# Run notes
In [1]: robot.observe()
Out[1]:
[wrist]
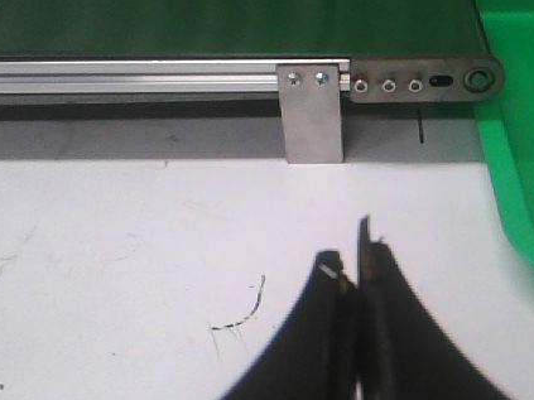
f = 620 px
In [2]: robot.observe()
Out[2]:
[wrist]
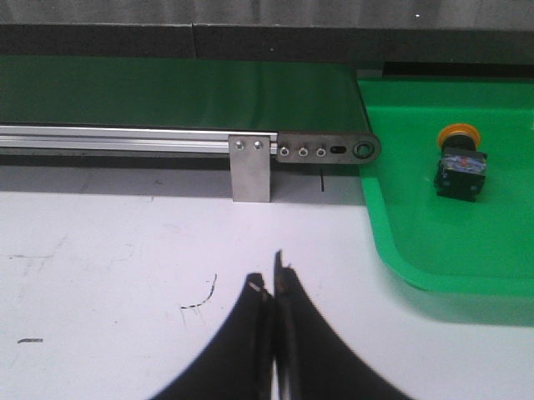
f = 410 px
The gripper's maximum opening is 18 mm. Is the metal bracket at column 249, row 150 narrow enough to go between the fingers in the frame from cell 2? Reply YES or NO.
NO
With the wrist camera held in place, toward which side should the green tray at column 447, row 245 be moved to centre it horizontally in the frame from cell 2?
Left
